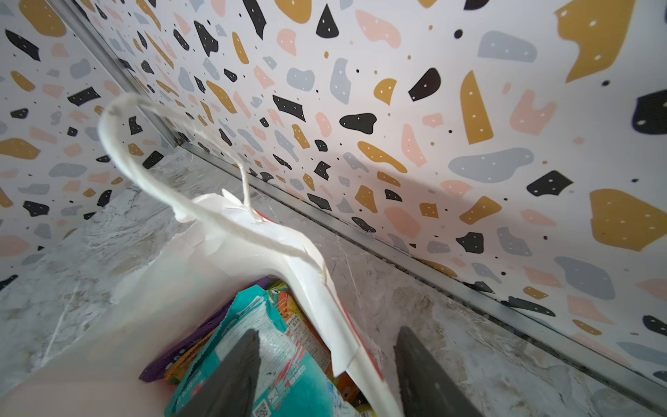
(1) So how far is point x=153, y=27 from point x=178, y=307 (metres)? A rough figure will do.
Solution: Around 0.41 metres
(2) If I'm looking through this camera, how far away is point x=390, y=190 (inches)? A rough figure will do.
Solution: Around 12 inches
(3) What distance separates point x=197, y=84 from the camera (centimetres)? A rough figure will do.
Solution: Around 41 centimetres
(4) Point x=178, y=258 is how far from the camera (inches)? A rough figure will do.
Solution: Around 7 inches
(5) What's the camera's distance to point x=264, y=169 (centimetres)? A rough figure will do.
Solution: Around 51 centimetres
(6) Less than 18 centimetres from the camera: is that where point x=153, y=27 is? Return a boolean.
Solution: False
